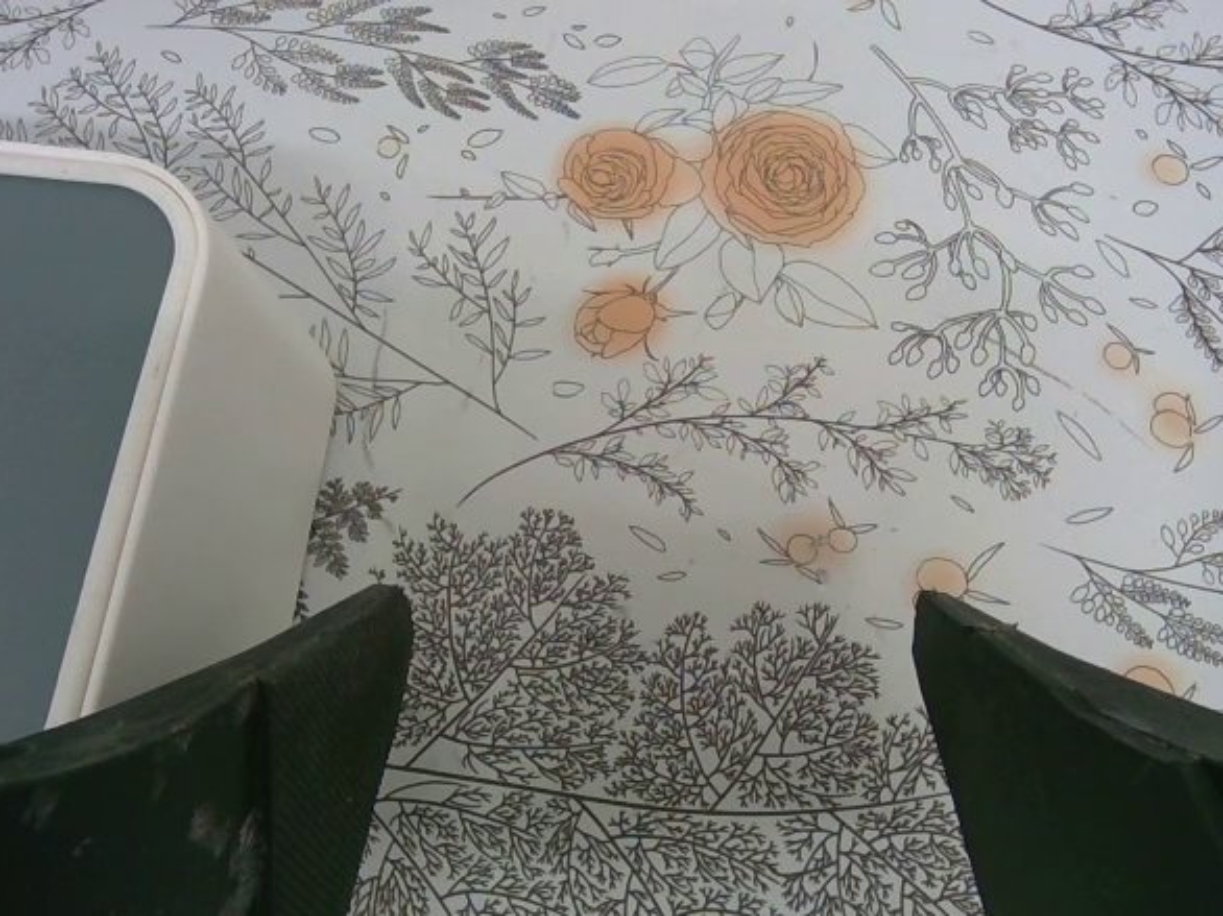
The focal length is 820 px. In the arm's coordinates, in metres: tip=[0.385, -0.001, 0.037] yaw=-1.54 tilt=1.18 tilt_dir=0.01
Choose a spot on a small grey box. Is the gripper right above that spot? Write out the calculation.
Small grey box: at (97, 418)
Where the gripper would land: (655, 626)
Error right in the picture ≈ -0.085 m
Error up in the picture ≈ 0.022 m
Picture right, in the arm's axes = (cos(yaw), sin(yaw)) = (cos(-1.54), sin(-1.54)) = (0.031, -1.000)
Picture up, in the arm's axes = (-sin(yaw), cos(yaw)) = (1.000, 0.031)
Move = error right · picture right + error up · picture up = -0.085 · (0.031, -1.000) + 0.022 · (1.000, 0.031) = (0.019, 0.086) m
Target = tip + move = (0.385, -0.001) + (0.019, 0.086) = (0.404, 0.085) m
Length of the move = √(0.019² + 0.086²) = 0.088 m
Lined up (within 0.02 m)? 0.088 ≥ 0.02, so no
